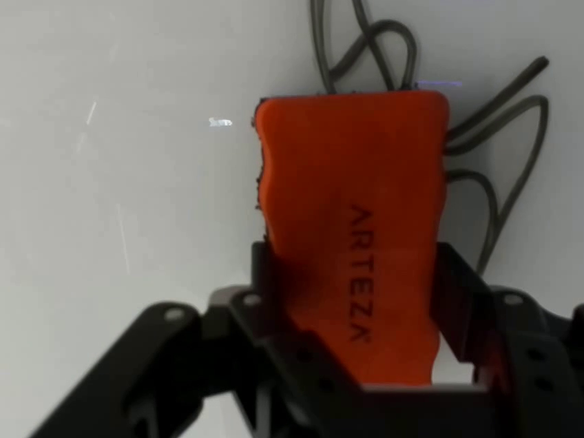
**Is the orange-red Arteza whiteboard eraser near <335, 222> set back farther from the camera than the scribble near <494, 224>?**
No.

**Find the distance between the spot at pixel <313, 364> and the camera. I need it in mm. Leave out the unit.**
94

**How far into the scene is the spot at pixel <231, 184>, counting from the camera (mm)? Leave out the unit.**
176

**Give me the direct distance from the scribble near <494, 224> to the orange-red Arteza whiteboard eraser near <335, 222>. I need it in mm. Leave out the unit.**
68

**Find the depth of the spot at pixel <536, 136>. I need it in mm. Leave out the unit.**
175

